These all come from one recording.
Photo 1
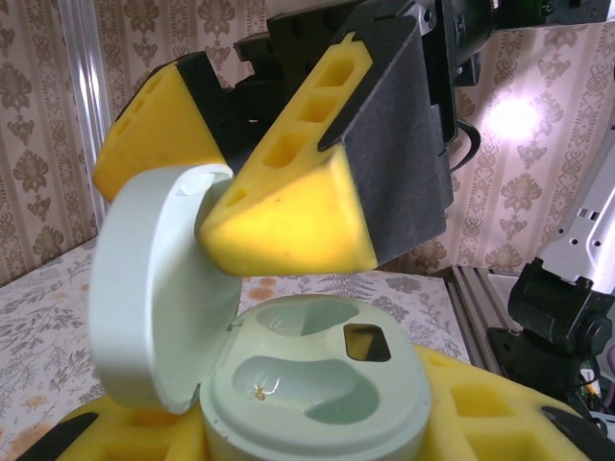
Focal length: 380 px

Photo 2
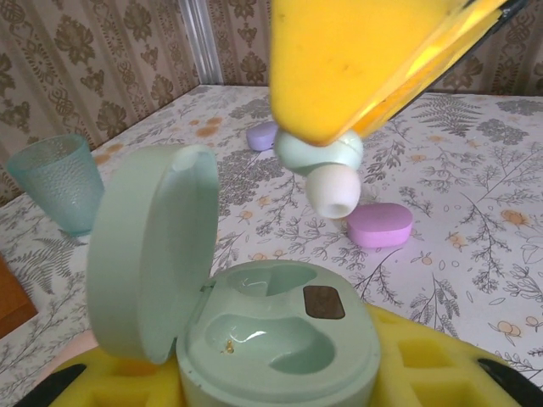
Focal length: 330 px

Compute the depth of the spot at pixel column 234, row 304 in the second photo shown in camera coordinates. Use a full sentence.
From the lens, the spot at pixel column 234, row 304 in the second photo shown is about 0.074 m away.
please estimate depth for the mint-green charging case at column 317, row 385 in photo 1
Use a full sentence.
The depth of the mint-green charging case at column 317, row 385 in photo 1 is 0.066 m.
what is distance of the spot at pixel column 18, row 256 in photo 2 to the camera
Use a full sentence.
From where the picture was taken, the spot at pixel column 18, row 256 in photo 2 is about 0.367 m away.
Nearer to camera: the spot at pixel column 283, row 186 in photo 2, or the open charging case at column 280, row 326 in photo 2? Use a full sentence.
Looking at the spot at pixel column 283, row 186 in photo 2 and the open charging case at column 280, row 326 in photo 2, what sits nearer the lens is the open charging case at column 280, row 326 in photo 2.
